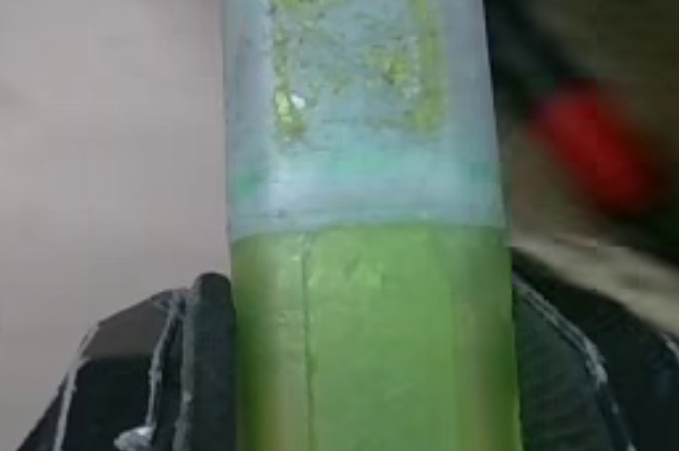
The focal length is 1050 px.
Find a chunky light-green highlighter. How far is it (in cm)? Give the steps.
Position in the image: (362, 46)
Endpoints: (226, 111), (491, 95)
Apparent span = √((491 − 226)² + (111 − 95)²) = 265 px
Actual span ≈ 2.5 cm
Distance = focal length × actual span ÷ apparent span = 1050 × 2.5 ÷ 265 = 9.9 cm
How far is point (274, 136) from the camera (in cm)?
9.5
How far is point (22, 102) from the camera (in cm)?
22.4
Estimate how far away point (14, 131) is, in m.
0.221
